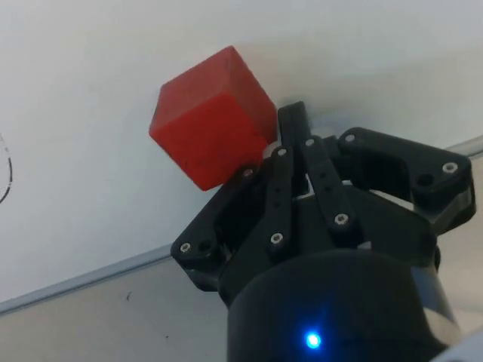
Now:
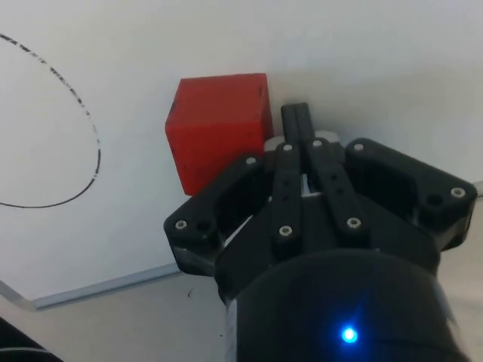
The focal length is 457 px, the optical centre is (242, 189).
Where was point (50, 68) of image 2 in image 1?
out of view
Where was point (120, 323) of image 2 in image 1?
[65, 330]
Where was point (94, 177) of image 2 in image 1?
[10, 186]
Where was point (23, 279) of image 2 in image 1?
out of view
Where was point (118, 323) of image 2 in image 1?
[62, 330]
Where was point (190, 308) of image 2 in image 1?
[131, 312]
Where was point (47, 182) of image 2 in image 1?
out of view
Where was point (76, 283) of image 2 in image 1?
[12, 293]
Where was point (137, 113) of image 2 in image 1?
[40, 120]
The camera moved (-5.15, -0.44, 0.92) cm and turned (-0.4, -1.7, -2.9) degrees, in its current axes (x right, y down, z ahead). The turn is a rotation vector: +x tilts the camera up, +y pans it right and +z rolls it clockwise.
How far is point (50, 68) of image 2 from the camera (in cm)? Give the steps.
In image 1: out of view, so can't triangulate
Depth ≈ 27.1 cm
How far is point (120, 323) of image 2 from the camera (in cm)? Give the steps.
In image 1: (65, 330)
Lens distortion: small
Corrected for the turn = (65, 330) rotated by (0.4, 1.7, 2.9) degrees = (74, 316)
Parallax in x = 74 - 120 = -46 px
Pixels from centre = 74 - 242 = -168 px
Depth = (focal length * move right - pixels from centre * move ahead) / parallax = (457 * (-5.15) - (-168) * 0.92) / (-46) = (-2353.55 - (-154.56)) / (-46) = -2198.99 / (-46) = 47.8 cm
